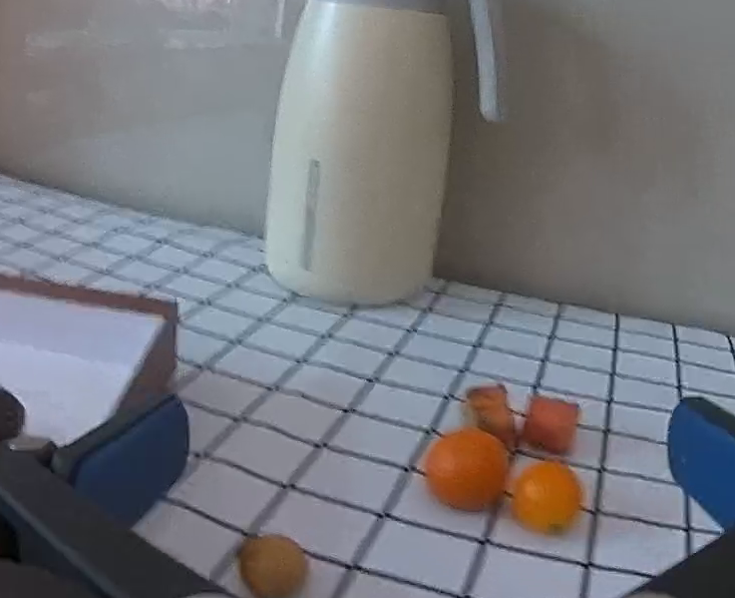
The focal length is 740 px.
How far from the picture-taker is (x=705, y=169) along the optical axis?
1.787ft

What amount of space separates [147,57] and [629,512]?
1.955ft

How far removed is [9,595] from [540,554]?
11.57 inches

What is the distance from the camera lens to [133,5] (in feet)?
2.215

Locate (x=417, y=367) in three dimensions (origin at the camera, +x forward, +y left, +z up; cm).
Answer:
(47.7, -3.2, -4.4)

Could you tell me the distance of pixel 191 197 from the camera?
711 millimetres

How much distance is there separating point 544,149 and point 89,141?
46.8cm

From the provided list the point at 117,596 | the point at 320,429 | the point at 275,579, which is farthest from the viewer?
the point at 320,429

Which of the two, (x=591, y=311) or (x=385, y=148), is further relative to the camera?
(x=591, y=311)

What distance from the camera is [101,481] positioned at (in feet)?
0.329

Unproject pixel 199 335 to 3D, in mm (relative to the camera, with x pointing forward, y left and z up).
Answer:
(485, 111, -25)

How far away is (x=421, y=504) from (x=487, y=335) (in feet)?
0.675

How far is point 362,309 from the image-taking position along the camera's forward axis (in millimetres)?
555

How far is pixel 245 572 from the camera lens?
0.892ft

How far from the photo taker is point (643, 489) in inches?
14.37

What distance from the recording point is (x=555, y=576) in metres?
0.301

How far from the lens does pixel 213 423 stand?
39.1 centimetres

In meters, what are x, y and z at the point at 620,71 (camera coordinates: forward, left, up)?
(0.544, -0.199, 0.178)

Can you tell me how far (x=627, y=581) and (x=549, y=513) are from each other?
0.048 m

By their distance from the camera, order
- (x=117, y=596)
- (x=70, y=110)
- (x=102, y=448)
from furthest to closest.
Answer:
(x=70, y=110), (x=102, y=448), (x=117, y=596)

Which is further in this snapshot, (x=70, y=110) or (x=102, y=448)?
(x=70, y=110)

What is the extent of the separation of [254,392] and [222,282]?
0.538ft

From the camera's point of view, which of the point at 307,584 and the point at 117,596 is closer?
the point at 117,596
